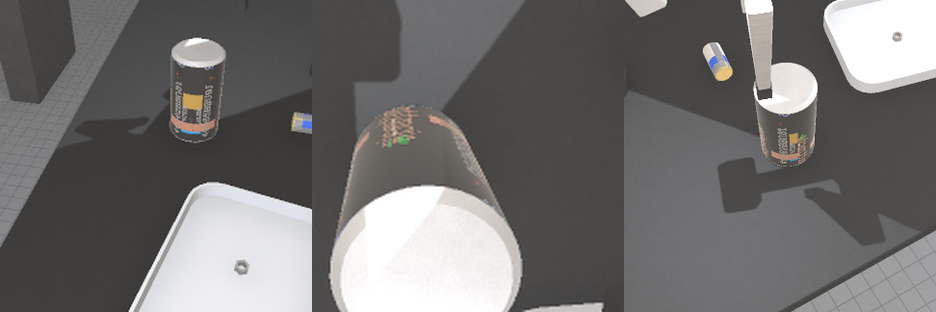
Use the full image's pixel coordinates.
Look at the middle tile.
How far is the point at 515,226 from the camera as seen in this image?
304 mm

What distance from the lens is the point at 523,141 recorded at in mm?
286

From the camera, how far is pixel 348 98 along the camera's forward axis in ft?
0.862

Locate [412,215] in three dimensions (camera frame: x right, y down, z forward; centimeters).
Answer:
(-1.8, 1.9, 15.7)

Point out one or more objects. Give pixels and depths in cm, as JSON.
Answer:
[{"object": "can", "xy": [421, 239], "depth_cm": 16.1}]

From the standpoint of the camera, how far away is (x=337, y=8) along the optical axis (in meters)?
0.246

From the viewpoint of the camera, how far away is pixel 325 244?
289mm

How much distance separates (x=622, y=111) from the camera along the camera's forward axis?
289 mm

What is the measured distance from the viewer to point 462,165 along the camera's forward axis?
0.191 meters

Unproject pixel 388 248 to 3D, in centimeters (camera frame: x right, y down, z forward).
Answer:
(-2.6, 3.0, 16.0)

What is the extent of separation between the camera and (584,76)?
27.9 centimetres
